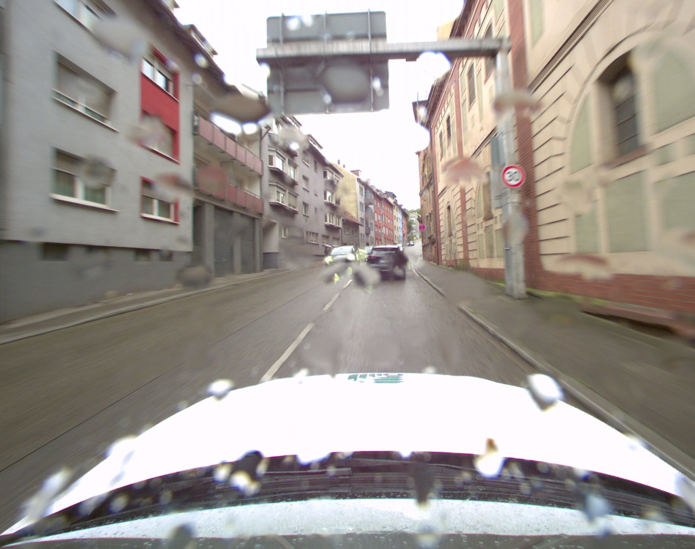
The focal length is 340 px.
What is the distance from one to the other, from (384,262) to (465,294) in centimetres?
564

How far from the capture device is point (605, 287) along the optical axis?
18.9 ft

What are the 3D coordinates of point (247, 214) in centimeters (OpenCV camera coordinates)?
(-654, -399, 2265)

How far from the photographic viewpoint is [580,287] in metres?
6.54

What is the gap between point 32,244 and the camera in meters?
9.24

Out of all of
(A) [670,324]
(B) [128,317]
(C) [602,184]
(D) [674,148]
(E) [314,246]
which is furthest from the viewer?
(E) [314,246]

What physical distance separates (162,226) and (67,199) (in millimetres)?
4123

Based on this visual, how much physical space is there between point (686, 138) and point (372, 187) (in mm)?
67363

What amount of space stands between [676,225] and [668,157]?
3.02ft

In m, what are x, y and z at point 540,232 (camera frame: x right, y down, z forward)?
(4.80, -1.03, 8.04)

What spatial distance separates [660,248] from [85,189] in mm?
14747

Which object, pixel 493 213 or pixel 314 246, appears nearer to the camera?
pixel 493 213

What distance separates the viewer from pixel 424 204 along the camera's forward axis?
28.8m

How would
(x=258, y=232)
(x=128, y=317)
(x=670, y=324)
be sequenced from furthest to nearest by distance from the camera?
(x=258, y=232) → (x=128, y=317) → (x=670, y=324)

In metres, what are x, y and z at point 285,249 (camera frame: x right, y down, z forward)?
(-5.24, -2.23, 29.68)

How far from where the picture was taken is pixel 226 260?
20.3 meters

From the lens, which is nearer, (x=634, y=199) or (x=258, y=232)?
(x=634, y=199)

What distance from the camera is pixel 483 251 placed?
12937mm

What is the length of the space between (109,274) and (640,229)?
1420cm

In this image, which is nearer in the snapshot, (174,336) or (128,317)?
(174,336)

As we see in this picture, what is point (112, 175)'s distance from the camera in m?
11.9

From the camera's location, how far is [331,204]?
43.1 meters

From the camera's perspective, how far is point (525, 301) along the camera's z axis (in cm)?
788
